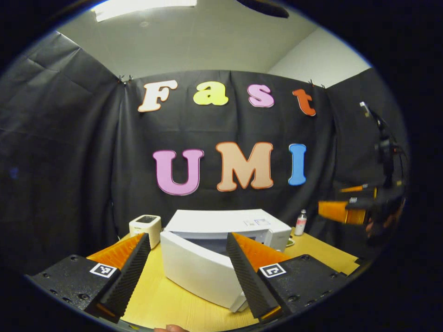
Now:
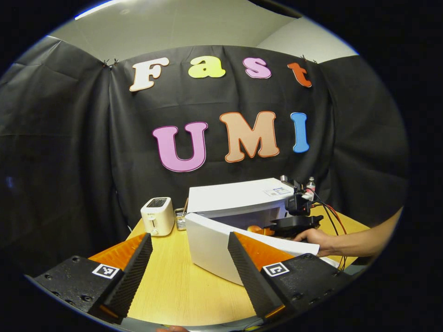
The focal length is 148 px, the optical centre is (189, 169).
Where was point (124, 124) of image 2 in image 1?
[129, 143]
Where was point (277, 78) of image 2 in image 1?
[280, 107]
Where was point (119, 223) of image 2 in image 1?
[109, 232]
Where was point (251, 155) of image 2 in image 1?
[244, 186]
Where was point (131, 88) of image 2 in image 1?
[139, 109]
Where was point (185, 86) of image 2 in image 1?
[188, 112]
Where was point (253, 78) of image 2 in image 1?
[255, 107]
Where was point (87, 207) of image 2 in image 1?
[82, 213]
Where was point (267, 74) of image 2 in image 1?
[270, 103]
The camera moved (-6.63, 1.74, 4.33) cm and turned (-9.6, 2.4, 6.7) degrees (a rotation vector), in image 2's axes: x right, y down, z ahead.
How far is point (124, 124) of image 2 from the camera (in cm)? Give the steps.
In image 1: (129, 143)
Lens distortion: too large to triangulate
Estimated depth ≈ 77.1 cm
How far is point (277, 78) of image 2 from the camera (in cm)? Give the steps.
In image 1: (280, 107)
Lens distortion: too large to triangulate
Estimated depth ≈ 68.2 cm
